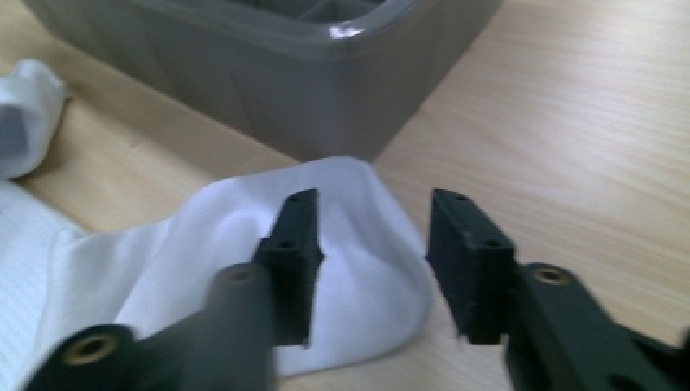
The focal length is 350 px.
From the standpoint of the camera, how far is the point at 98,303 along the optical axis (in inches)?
5.42

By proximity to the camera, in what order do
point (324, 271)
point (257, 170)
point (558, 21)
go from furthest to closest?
point (558, 21) → point (257, 170) → point (324, 271)

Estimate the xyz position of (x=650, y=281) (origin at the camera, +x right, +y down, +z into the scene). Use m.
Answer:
(0.117, 0.032, 0.133)

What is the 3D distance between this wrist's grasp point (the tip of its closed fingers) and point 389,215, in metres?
0.017

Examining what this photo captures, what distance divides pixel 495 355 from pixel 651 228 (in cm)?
9.1

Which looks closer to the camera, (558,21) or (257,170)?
(257,170)

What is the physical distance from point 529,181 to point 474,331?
11.2cm

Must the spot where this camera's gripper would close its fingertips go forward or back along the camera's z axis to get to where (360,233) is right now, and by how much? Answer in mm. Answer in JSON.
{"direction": "forward", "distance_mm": 24}

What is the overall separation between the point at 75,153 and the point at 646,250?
0.905ft

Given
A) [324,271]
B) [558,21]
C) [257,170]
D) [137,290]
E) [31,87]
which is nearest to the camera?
[137,290]

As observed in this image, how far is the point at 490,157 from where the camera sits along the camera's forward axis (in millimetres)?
174

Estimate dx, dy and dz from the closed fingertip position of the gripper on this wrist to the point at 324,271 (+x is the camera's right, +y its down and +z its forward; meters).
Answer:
(-0.017, 0.022, 0.028)

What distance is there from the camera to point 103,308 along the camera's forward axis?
136 mm

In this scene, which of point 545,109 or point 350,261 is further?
point 545,109

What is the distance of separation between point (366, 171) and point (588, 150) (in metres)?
0.116

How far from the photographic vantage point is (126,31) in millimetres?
176

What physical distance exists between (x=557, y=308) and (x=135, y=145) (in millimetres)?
204

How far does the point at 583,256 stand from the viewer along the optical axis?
141 millimetres

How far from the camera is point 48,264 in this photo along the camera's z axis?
0.150 meters

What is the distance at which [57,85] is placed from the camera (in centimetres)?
21.4

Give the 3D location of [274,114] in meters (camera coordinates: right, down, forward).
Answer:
(-0.030, -0.035, 0.153)

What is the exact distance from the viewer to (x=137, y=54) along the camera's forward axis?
0.626ft

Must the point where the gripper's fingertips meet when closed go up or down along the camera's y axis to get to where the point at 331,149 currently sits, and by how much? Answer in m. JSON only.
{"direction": "up", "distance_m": 0.028}

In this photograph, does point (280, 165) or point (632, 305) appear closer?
point (632, 305)

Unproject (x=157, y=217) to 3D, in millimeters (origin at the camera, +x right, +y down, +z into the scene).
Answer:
(-86, 10, 162)

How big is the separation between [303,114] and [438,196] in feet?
0.228

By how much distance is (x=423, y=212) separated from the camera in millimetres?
156
